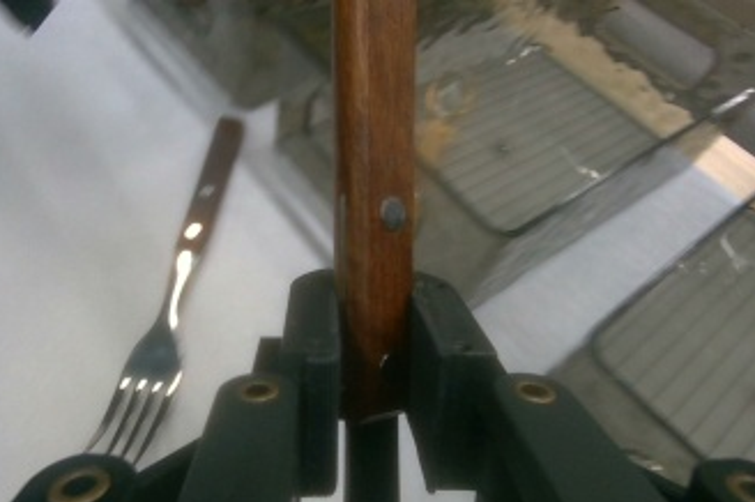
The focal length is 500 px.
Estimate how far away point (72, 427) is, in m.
0.198
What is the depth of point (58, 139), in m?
0.278
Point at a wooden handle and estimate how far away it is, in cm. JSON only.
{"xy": [374, 26], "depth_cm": 7.9}
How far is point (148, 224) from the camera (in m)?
0.256
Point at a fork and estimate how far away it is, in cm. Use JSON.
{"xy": [150, 378], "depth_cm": 21.2}
